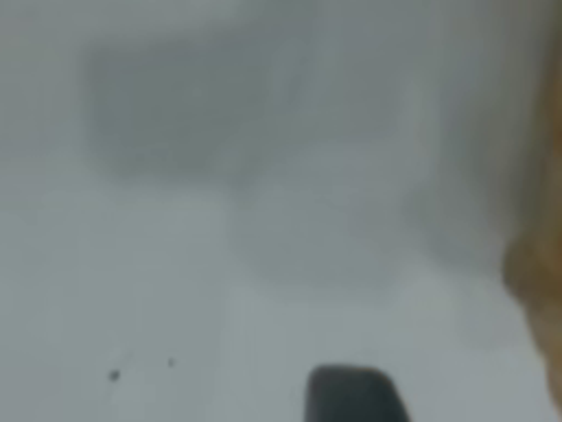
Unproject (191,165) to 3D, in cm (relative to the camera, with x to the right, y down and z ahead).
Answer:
(-1.3, -0.7, 20.1)

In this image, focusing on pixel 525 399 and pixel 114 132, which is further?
pixel 525 399

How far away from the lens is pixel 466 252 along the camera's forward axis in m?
0.208

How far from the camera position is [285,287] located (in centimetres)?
20.9

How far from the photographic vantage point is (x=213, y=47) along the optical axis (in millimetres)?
194

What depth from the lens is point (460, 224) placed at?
206 mm

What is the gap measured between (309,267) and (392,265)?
13 mm

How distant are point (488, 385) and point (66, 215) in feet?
0.235

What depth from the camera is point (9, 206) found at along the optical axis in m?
0.202

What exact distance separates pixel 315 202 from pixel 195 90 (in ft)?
0.083

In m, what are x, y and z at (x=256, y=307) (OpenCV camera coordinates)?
(-0.004, 0.015, 0.211)

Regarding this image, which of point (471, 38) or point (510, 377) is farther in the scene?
point (510, 377)

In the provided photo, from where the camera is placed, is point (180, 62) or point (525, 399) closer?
point (180, 62)

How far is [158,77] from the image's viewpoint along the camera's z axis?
7.69 inches

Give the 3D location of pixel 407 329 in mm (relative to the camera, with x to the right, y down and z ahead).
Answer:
(19, 18, 213)

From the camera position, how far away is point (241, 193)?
0.666 feet

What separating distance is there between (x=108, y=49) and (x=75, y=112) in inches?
0.44

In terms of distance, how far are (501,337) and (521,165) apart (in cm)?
2.9

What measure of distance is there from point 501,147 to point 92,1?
6.4 cm

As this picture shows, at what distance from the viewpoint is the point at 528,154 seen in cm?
20.2

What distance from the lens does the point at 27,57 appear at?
7.61 inches
